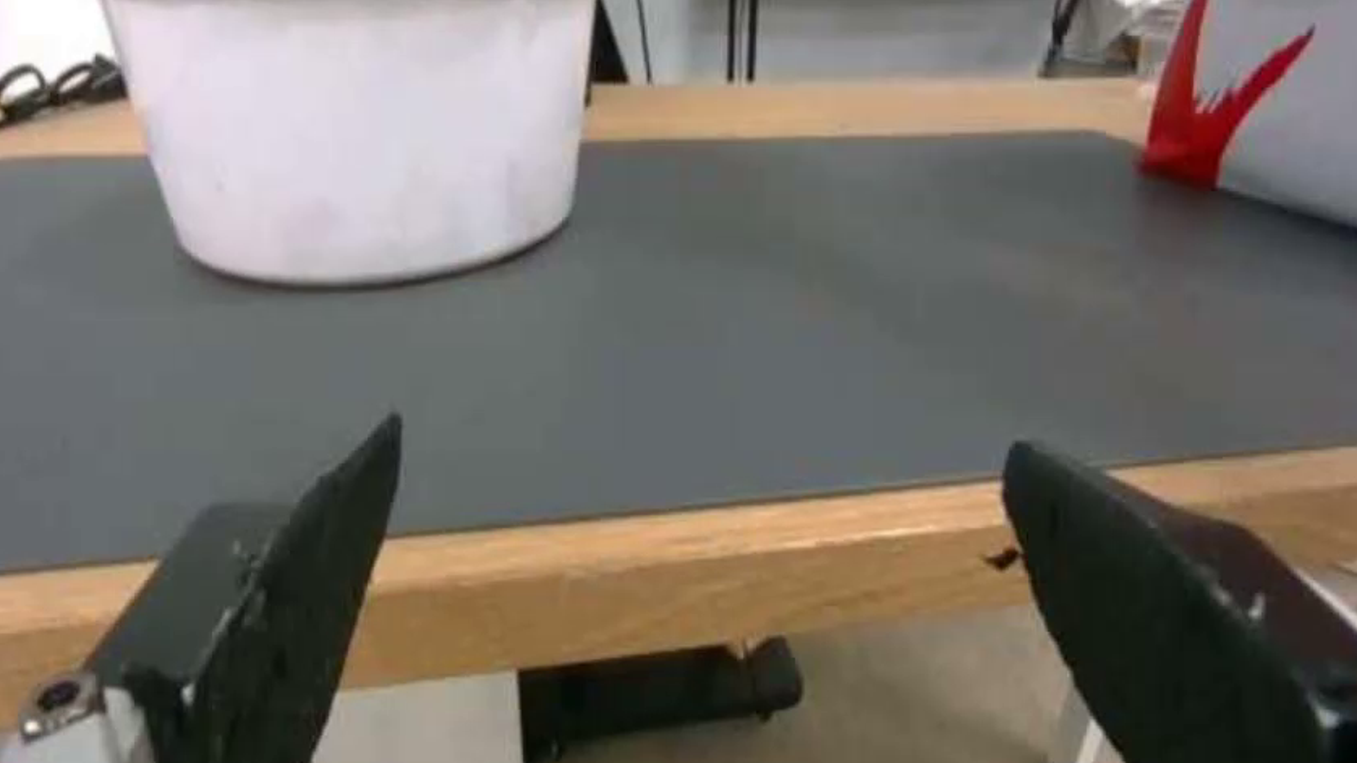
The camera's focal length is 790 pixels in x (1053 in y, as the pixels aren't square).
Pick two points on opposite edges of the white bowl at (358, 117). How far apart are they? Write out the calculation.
True size: about 18.6 cm
Edge pixels: (144, 130), (582, 104)
Size in the image = sqrt((582 - 144)^2 + (130 - 104)^2) = 439 px
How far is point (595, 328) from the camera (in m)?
0.31
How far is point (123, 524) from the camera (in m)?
0.21
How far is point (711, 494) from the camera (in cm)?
23.3
